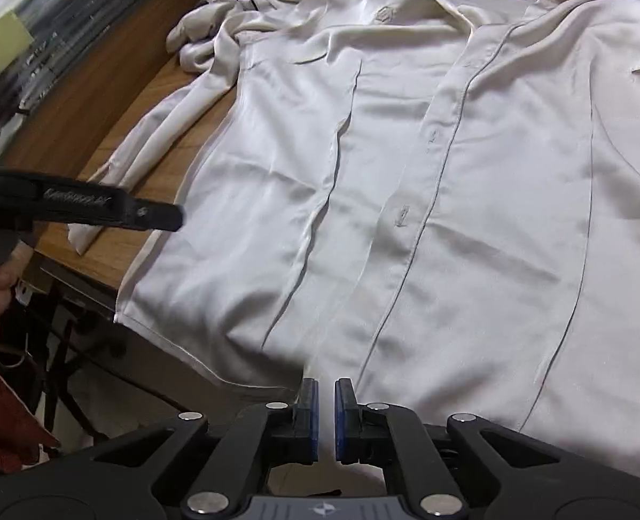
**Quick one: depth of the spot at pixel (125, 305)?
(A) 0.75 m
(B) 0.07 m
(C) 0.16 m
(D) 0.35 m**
(D)

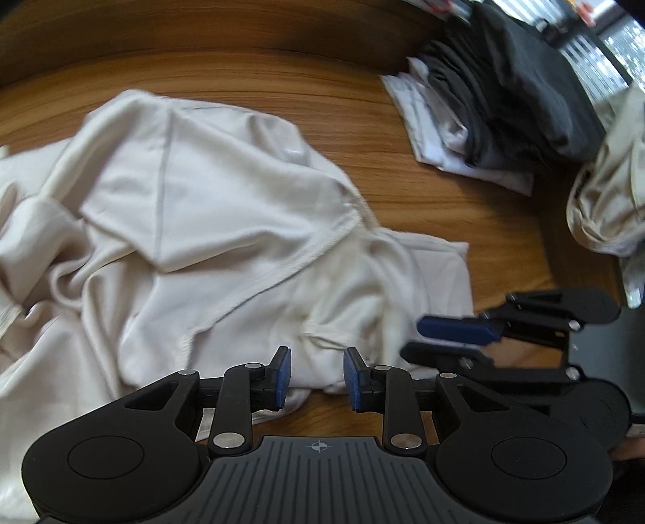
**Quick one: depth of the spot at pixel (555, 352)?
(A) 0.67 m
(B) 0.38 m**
(B)

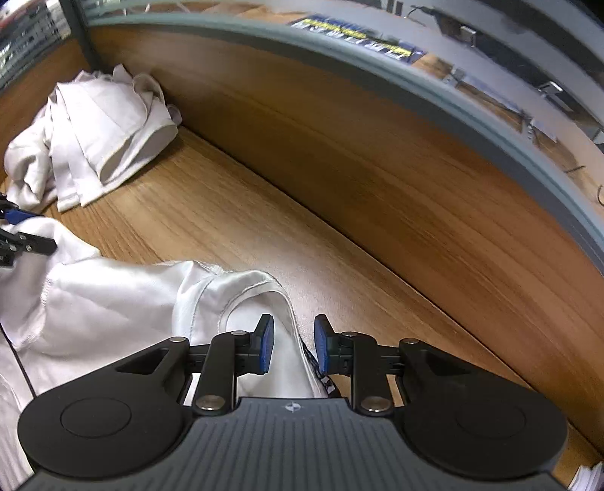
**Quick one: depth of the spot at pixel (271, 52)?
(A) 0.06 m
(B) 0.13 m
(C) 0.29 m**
(B)

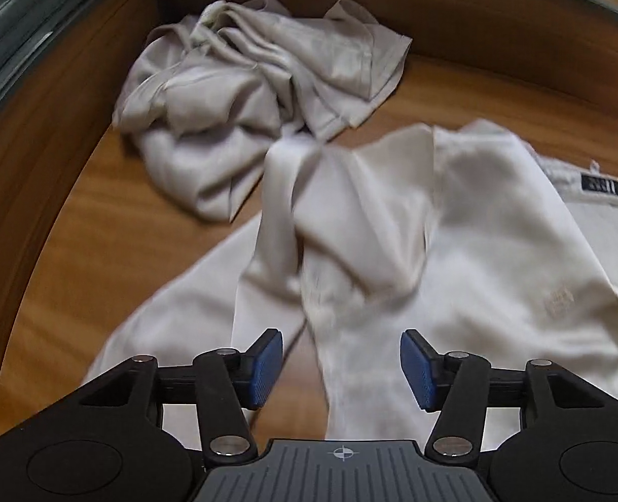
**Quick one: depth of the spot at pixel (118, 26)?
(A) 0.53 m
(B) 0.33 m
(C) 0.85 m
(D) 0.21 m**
(B)

